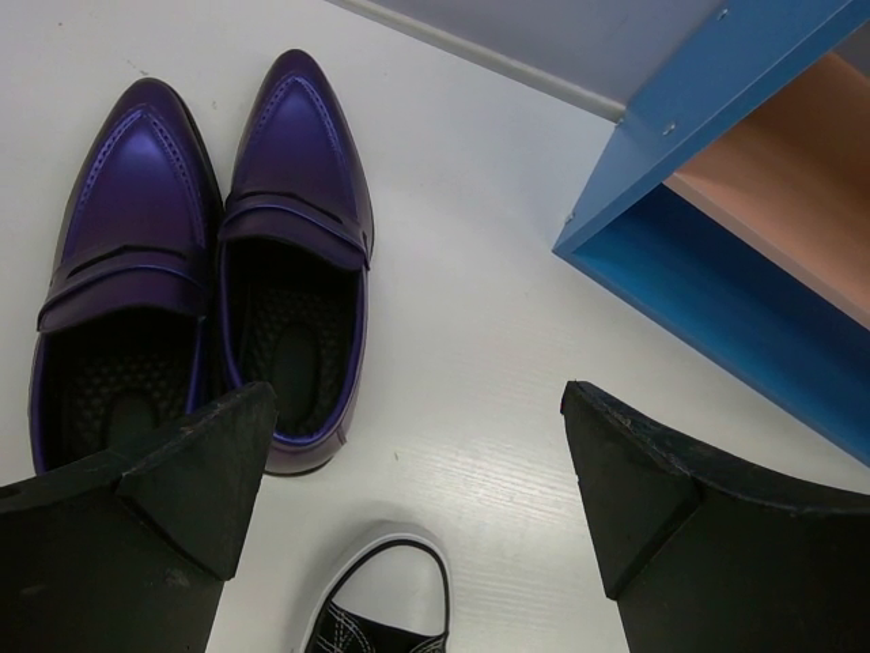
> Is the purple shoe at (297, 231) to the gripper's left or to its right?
I'd say left.
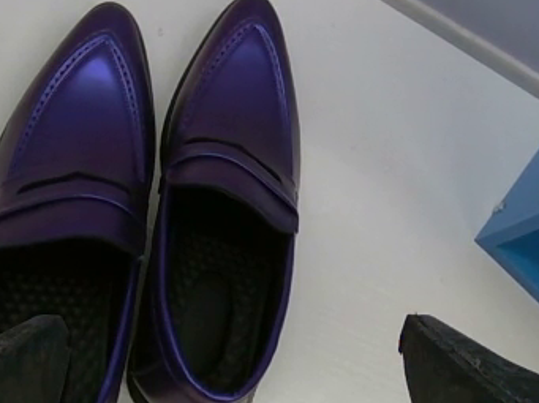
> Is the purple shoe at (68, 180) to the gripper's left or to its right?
I'd say left.
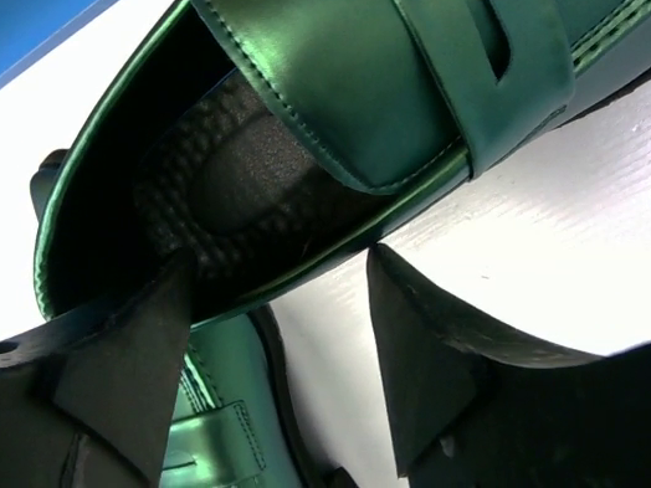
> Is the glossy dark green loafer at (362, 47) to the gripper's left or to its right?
I'd say right.
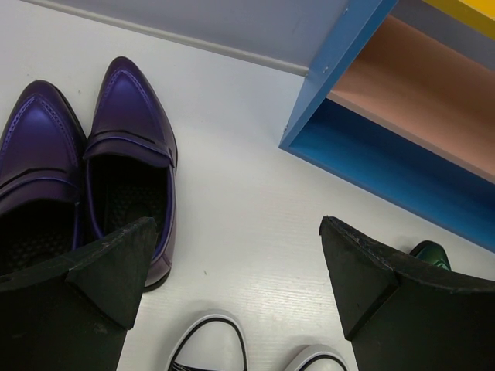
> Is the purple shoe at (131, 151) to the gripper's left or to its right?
I'd say left.
